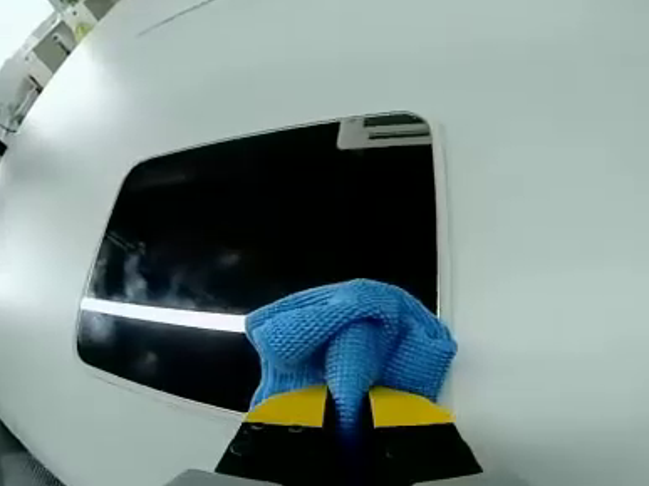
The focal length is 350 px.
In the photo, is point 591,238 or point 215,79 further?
point 215,79

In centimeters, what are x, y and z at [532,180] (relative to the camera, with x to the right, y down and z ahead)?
(10.3, -3.0, 15.1)

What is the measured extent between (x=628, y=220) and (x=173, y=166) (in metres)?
0.284

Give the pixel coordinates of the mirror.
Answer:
[259, 250]

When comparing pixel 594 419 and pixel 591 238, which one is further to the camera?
pixel 591 238

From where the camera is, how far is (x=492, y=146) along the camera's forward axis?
16.6 centimetres

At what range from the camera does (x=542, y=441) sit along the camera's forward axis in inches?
4.16

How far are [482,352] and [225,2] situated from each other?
479 mm

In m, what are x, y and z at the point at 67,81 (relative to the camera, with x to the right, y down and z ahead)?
(-0.524, -0.322, 0.519)

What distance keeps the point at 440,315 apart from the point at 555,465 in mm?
86

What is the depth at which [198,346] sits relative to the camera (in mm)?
166

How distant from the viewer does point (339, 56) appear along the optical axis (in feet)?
0.775

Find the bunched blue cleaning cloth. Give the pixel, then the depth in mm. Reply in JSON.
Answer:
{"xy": [351, 336], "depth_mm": 105}

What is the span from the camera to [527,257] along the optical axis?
0.455 feet

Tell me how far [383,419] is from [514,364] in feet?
0.234

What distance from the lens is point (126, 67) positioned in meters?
0.387

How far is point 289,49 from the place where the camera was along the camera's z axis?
10.27 inches

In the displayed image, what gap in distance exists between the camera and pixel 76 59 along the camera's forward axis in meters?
0.593

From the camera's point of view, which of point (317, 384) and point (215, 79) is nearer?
point (317, 384)
